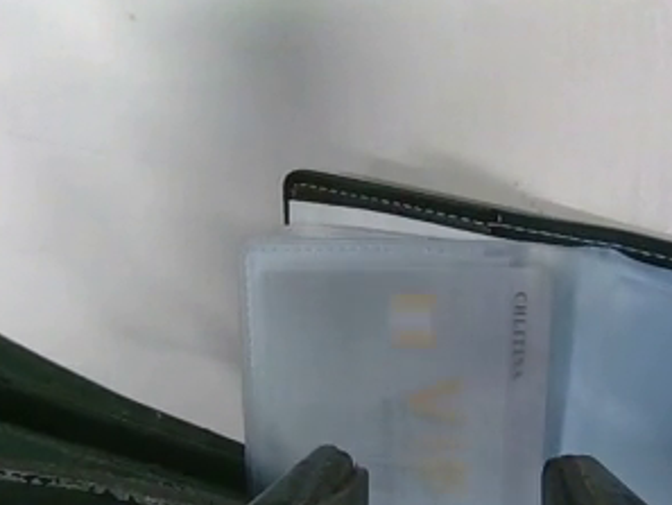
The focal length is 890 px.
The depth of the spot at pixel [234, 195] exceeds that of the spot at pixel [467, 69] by 6.4 centimetres.
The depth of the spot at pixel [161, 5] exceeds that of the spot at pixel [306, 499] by 14.1 centimetres.
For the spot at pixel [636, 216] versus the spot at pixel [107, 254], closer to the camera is the spot at pixel [636, 216].
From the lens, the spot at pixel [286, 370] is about 18.1 centimetres away.
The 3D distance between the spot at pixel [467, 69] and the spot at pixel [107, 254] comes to 16.1 centimetres.
